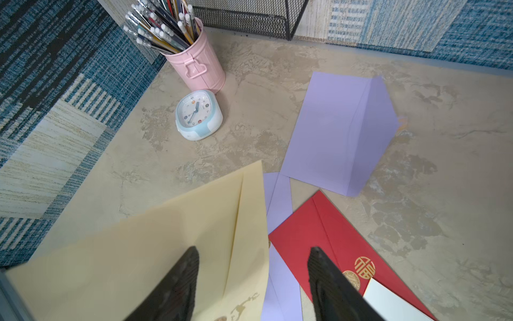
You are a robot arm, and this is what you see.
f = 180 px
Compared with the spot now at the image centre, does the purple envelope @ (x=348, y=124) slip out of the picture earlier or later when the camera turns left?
Earlier.

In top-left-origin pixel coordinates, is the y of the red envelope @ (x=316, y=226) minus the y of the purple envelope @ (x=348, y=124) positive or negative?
Positive.

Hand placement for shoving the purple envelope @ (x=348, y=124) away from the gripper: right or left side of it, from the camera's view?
Left.

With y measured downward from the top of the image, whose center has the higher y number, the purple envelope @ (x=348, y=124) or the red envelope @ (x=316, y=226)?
The red envelope.

